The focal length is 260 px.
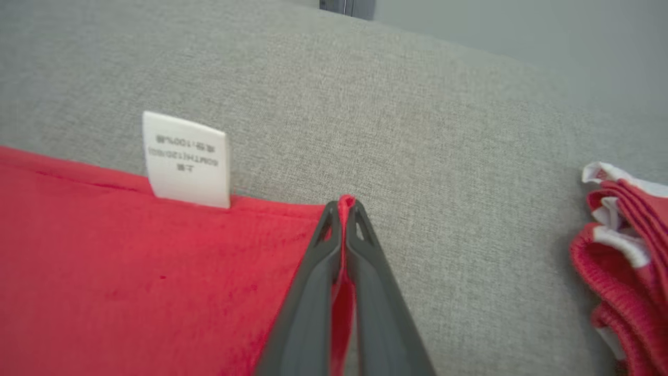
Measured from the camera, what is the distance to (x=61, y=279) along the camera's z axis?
9.9 centimetres

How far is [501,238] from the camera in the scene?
13.1 cm

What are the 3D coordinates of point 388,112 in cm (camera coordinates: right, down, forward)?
(3.5, -4.7, 16.0)

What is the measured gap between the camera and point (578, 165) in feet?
0.517

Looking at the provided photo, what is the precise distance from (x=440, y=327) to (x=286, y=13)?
0.233 metres

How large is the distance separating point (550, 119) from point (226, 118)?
0.701ft

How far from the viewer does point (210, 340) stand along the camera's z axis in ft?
0.311

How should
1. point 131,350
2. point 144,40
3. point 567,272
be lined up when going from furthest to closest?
point 144,40 > point 567,272 > point 131,350

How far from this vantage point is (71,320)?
0.306 feet

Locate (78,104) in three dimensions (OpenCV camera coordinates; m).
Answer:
(-0.144, -0.047, 0.140)

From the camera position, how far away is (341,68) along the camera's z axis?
0.573 ft

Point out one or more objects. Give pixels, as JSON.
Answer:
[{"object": "white care label", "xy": [187, 159]}]

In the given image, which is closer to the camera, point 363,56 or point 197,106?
point 197,106

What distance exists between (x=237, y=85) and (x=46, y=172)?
0.344 feet

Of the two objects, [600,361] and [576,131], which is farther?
[576,131]

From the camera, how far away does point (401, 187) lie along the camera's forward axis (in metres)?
0.137

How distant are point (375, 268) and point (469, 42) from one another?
0.546 meters

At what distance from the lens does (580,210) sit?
0.143 m
